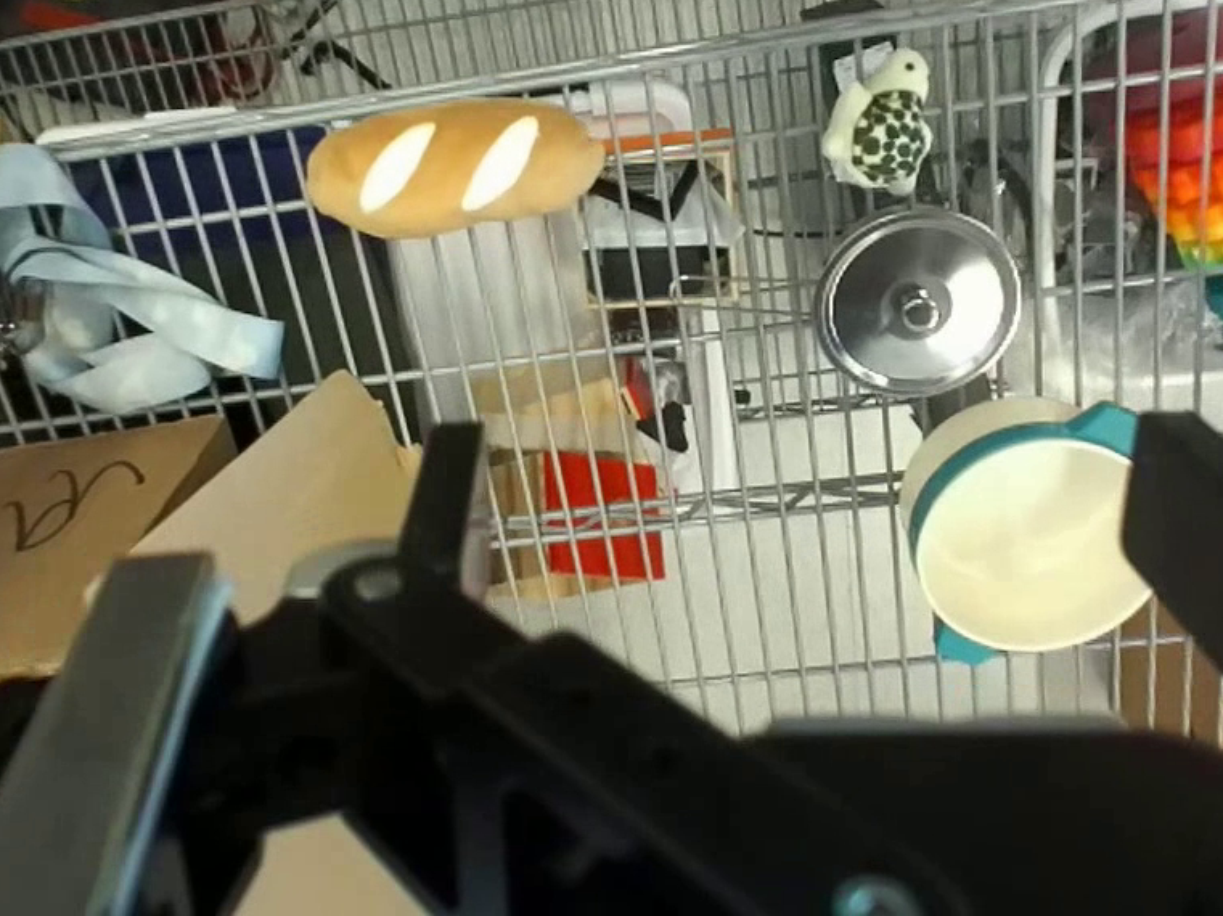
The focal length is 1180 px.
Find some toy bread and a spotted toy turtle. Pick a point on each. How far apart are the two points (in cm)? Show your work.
Toy bread: at (454, 167), depth: about 54.3 cm
Spotted toy turtle: at (878, 124), depth: about 55.3 cm
Offset in the image plane: about 19.9 cm
Depth offset = 55.3 - 54.3 = 1.0 cm
Total distance = sqrt(offset in the image plane^2 + depth offset^2) = sqrt(19.9^2 + 1.0^2) = 19.9 cm
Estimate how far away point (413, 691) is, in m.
0.102
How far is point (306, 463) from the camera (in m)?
0.595
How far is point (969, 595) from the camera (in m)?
0.629
